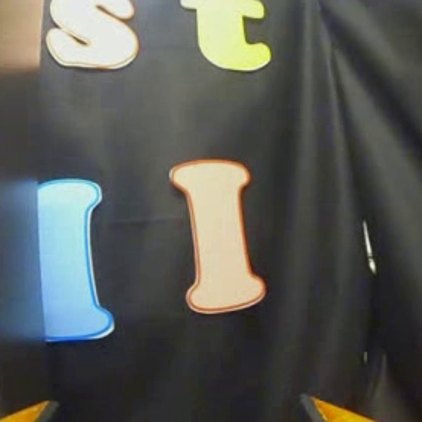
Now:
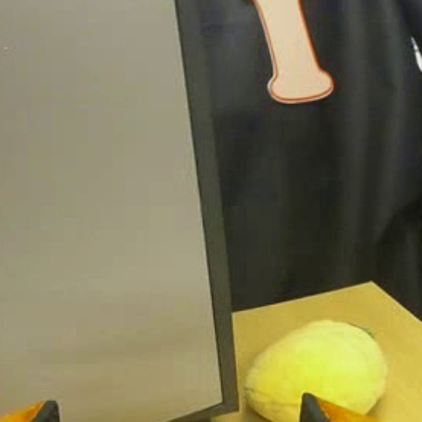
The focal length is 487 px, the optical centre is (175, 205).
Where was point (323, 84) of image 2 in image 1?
[253, 291]
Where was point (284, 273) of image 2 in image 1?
out of view
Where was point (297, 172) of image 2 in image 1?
[211, 379]
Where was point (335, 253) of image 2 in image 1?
out of view
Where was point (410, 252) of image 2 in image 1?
out of view
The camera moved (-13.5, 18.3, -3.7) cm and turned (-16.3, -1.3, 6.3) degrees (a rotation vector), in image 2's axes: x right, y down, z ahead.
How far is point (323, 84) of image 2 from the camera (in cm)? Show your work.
Same point in image 1: (253, 291)
Lens distortion: too large to triangulate
Depth by eye ≈ 96.3 cm
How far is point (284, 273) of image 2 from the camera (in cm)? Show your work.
Same point in image 1: out of view, so can't triangulate
Depth by eye ≈ 101.2 cm
